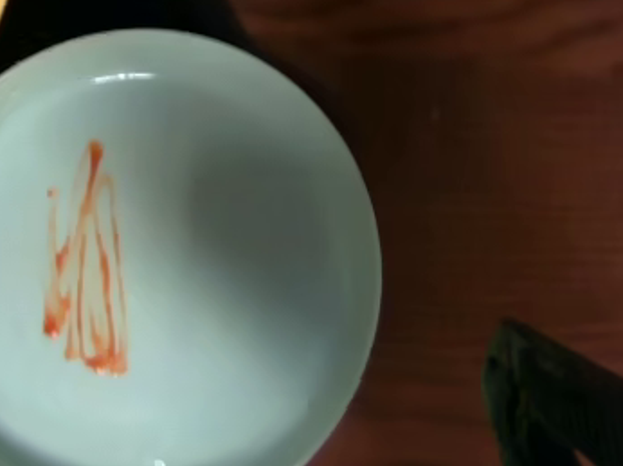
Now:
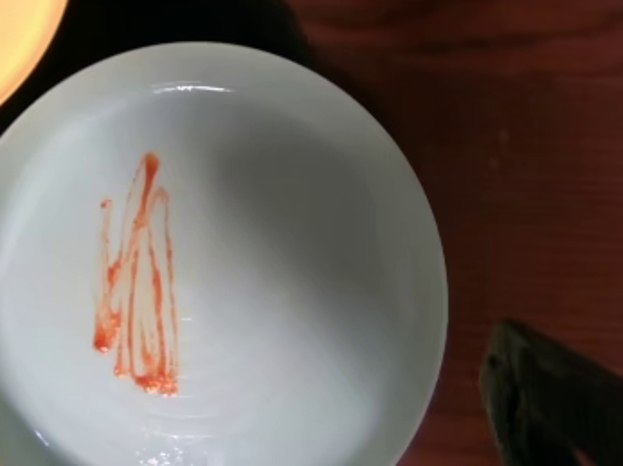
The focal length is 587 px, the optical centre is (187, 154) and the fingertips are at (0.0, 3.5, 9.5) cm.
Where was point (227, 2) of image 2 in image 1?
out of view
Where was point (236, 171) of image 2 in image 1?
[179, 155]
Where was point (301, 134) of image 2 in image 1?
[241, 117]
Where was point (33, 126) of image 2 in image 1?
out of view
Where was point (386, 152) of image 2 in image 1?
[326, 137]
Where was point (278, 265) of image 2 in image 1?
[221, 245]
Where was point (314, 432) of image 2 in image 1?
[251, 411]
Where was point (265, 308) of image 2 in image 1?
[203, 292]
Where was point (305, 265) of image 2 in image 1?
[246, 244]
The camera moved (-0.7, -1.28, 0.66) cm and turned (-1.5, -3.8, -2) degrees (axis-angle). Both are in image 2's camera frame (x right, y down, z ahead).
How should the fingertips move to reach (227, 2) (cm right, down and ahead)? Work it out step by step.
Match in image 1: out of view, so can't triangulate
Depth ≈ 26.8 cm
Right of the camera = (x − centre x) × depth ÷ focal length = (227 − 187) × 26.8 ÷ 587 = 1.8 cm
Down from the camera = (y − centre y) × depth ÷ focal length = (2 − 154) × 26.8 ÷ 587 = -6.9 cm
Offset = (right, down, depth) − fingertips = (1.8, -6.9, 26.8) − (0.0, 3.5, 9.5) = (1.8, -10.4, 17.3) cm
Between the fingers? no
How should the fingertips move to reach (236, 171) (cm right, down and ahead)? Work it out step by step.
Match in image 1: (179, 155)
Lens distortion: small
Corrected for the turn = (179, 155) rotated by (1.5, 3.8, 2) degrees = (218, 140)
Parallax in y = 140 − 171 = -31 px
Pixels from centre = 140 − 154 = -14 px
Depth = (focal length × move down − pixels from centre × move ahead) ÷ parallax = (587 × (-1.28) − (-14) × 0.66) ÷ (-31) = (-751.36 − (-9.24)) ÷ (-31) = -742.12 ÷ (-31) = 23.9 cm
Right of the camera = (x − centre x) × depth ÷ focal length = (236 − 187) × 23.9 ÷ 587 = 2.0 cm
Down from the camera = (y − centre y) × depth ÷ focal length = (171 − 154) × 23.9 ÷ 587 = 0.7 cm
Offset = (right, down, depth) − fingertips = (2.0, 0.7, 23.9) − (0.0, 3.5, 9.5) = (2.0, -2.8, 14.4) cm
Between the fingers? no
